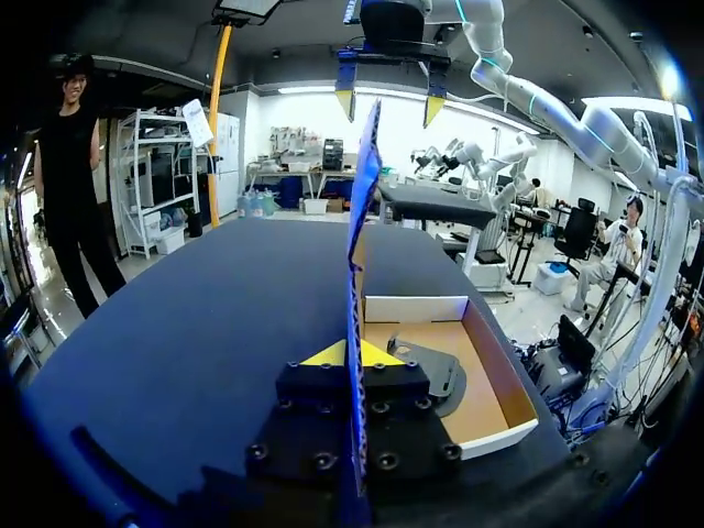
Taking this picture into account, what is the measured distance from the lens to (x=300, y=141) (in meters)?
4.412

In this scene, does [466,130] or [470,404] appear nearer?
[470,404]

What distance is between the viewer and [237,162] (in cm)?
388.8

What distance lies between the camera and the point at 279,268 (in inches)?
16.30

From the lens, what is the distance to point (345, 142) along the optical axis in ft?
14.383

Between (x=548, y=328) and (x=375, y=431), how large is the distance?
2.076m

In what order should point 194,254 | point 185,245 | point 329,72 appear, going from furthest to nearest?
point 329,72 → point 185,245 → point 194,254

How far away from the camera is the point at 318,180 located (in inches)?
170.31

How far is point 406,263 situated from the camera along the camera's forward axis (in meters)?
0.466

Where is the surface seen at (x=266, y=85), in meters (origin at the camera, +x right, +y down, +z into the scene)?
(-1.810, -3.594, 3.590)

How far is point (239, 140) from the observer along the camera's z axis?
12.561 ft

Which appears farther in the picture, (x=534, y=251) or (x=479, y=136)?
(x=479, y=136)

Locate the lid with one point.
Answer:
(363, 209)

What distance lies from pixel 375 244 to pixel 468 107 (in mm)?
5167

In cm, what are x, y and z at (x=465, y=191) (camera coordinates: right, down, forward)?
(190.1, -112.3, 351.2)

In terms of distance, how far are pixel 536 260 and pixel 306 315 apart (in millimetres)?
3676

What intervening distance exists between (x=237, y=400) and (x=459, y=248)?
7.112ft

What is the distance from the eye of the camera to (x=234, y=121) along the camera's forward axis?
11.500 feet
